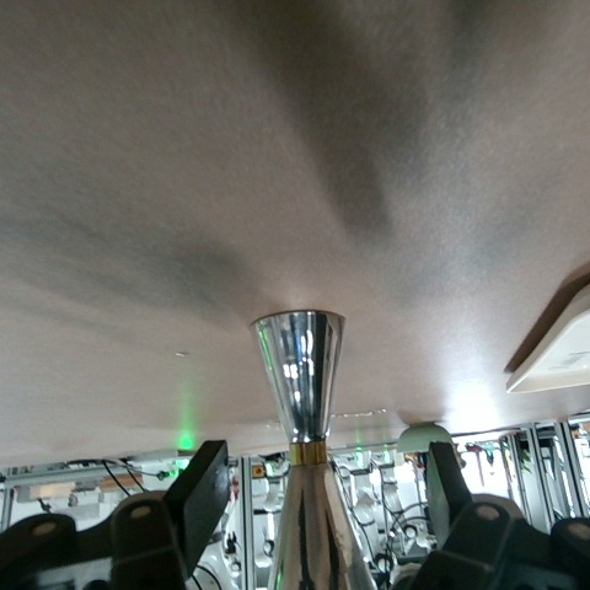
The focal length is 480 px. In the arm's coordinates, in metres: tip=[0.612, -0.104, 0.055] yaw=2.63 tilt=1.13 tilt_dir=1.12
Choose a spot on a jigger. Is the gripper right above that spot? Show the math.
Jigger: at (301, 405)
Spot straight below the gripper: (310, 325)
Error right in the picture ≈ -0.007 m
Error up in the picture ≈ -0.018 m
Picture right, in the arm's axes = (cos(yaw), sin(yaw)) = (cos(2.63), sin(2.63)) = (-0.872, 0.490)
Picture up, in the arm's axes = (-sin(yaw), cos(yaw)) = (-0.490, -0.872)
Move = error right · picture right + error up · picture up = -0.007 · (-0.872, 0.490) + (-0.018) · (-0.490, -0.872) = (0.015, 0.012) m
Target = tip + move = (0.612, -0.104) + (0.015, 0.012) = (0.627, -0.092) m
Length of the move = √(0.015² + 0.012²) = 0.019 m
Lined up (within 0.02 m)? 0.019 < 0.02, so yes
